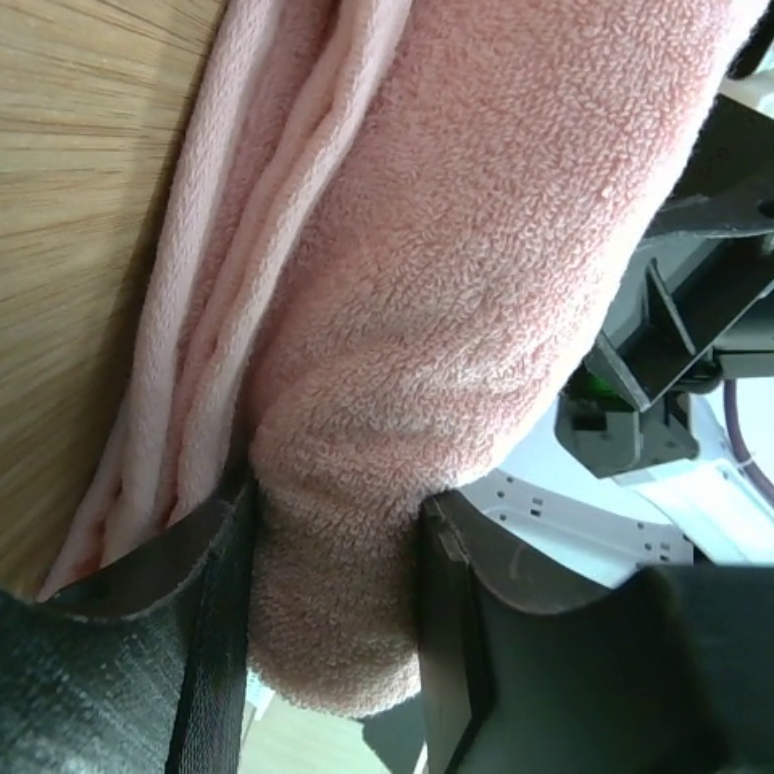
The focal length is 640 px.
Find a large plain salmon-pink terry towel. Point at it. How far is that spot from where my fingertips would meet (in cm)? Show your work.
Where the fingertips would meet: at (338, 468), depth ≈ 14.9 cm
Large plain salmon-pink terry towel: at (421, 186), depth ≈ 10.7 cm
Ahead = object depth − fingertip depth = 10.7 − 14.9 = -4.2 cm
Right of the fingertips ≈ 1.5 cm
Down from the fingertips ≈ -5.3 cm
Straight-line distance = √(ahead² + right² + down²) = √((-4.2)² + 1.5² + (-5.3)²) = 6.9 cm
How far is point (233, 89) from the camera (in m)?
0.10
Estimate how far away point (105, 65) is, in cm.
6.7
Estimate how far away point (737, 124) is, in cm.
20.5
